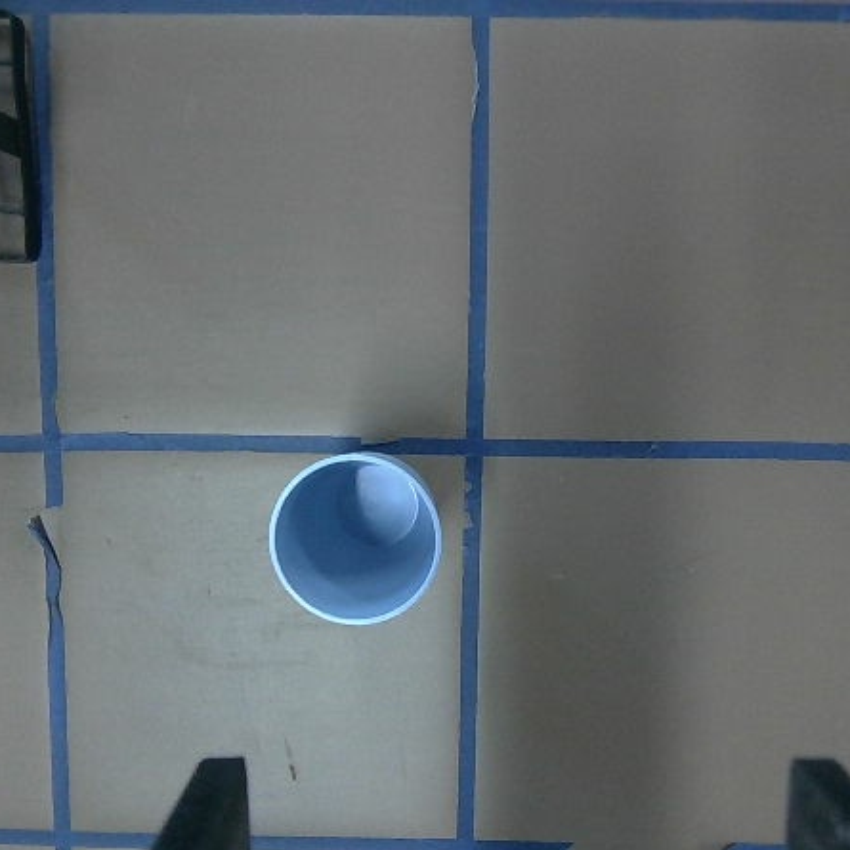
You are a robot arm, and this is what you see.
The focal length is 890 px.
Query: Teleop check — nudging the hand 6 inches forward, would it still be short of the cup at 354,533?
Options: Yes | No
Result: Yes
Query: Please check if the fingers are aligned to the cup at 354,533 within 2 inches.
Options: No | Yes
Result: No
